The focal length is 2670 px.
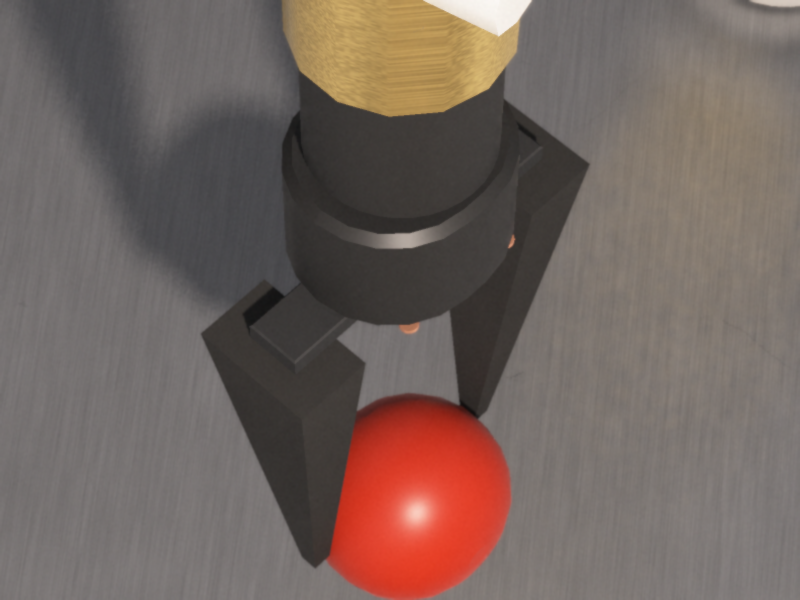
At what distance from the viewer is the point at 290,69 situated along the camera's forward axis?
113.9 cm

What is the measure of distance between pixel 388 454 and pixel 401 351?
0.362 m

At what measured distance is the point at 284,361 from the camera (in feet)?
2.101

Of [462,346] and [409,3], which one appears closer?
[409,3]

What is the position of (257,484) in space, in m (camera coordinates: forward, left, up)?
(1.082, 0.058, -0.075)

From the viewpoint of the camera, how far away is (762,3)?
3.762 ft

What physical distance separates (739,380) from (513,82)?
0.161 metres

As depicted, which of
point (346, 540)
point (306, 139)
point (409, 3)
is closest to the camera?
point (409, 3)

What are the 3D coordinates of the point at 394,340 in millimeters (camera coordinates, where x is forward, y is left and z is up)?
(1102, 2, -17)

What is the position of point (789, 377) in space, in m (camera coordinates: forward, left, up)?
(1.099, -0.161, -0.032)

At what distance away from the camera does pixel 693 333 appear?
1.105 metres

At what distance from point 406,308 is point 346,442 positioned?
61 mm

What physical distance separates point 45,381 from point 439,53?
0.568m

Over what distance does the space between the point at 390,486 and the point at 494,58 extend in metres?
0.198

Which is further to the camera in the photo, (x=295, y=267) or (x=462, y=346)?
(x=462, y=346)

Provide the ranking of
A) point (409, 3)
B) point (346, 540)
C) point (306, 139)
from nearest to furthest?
1. point (409, 3)
2. point (306, 139)
3. point (346, 540)

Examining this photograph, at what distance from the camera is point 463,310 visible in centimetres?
73.2

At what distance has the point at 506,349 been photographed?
29.30 inches

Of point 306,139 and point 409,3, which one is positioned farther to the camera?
point 306,139

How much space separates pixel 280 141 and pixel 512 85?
0.102 metres

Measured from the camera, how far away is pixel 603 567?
107.4cm

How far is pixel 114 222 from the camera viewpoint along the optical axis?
3.663 ft

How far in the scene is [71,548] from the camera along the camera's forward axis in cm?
107.3
